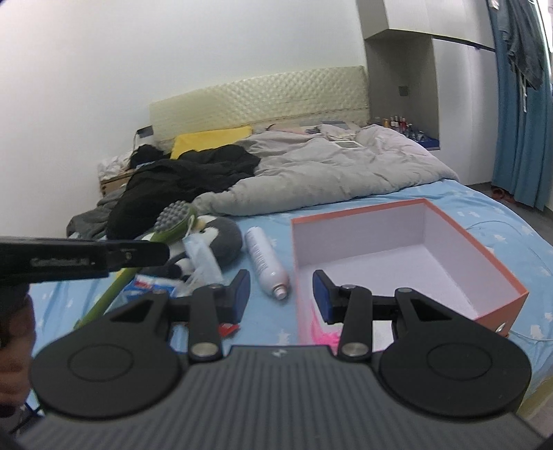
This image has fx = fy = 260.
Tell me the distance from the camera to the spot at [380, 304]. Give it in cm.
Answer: I'd estimate 9 cm.
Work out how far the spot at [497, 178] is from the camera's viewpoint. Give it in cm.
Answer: Maybe 173 cm.
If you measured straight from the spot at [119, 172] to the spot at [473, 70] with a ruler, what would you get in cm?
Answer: Looks like 303 cm.
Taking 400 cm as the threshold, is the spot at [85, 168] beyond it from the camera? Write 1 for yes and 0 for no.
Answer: 0
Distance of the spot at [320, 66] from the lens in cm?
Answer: Somewhere near 186 cm.
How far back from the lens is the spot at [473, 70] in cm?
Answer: Its depth is about 137 cm.
